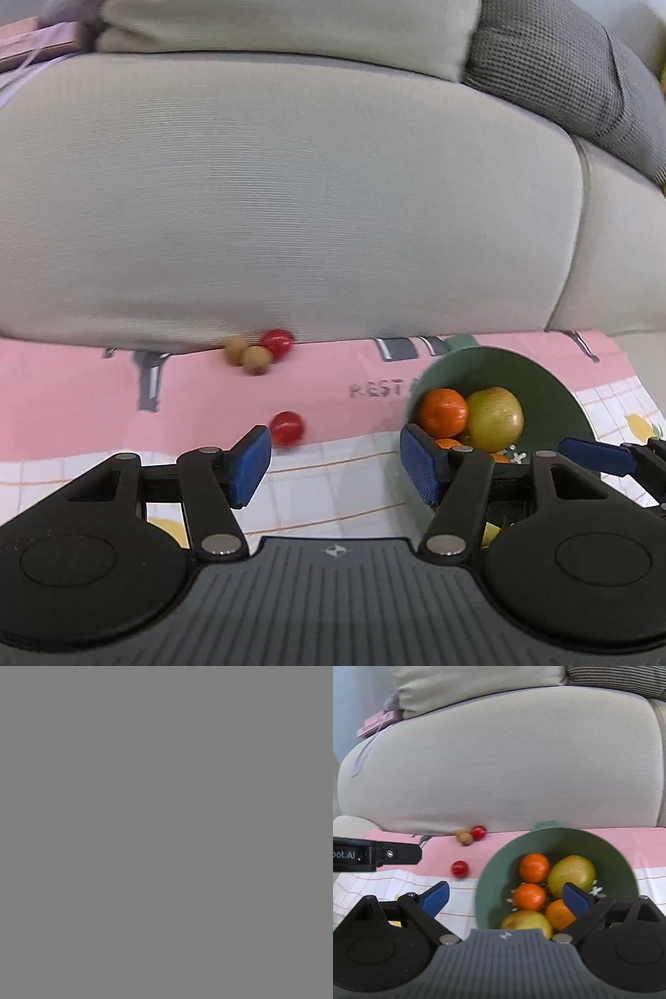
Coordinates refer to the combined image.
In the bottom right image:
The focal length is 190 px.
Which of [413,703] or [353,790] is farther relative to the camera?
[353,790]

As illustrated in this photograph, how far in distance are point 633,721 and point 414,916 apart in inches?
16.50

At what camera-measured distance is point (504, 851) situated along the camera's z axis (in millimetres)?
256

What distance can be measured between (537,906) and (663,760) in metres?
0.366

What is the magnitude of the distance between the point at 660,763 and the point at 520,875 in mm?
349

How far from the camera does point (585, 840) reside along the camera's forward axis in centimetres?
23.4

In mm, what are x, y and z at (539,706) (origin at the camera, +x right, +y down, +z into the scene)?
(70, -230, 292)

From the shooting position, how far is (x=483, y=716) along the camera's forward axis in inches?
12.55

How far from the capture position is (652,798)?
29.3 centimetres

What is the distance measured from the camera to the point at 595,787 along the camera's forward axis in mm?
316

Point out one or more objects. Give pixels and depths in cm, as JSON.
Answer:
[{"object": "bowl", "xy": [504, 860], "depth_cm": 26.1}, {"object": "lone red fruit", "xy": [460, 869], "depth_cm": 32.2}]

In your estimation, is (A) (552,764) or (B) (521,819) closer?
(A) (552,764)

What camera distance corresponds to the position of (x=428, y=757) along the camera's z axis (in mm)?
368

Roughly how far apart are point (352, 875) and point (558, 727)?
555 mm

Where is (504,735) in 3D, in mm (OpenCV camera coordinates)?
(8, -177, 320)

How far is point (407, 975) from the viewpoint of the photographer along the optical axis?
1.43 inches

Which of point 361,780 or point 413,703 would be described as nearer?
point 413,703

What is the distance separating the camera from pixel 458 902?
297mm
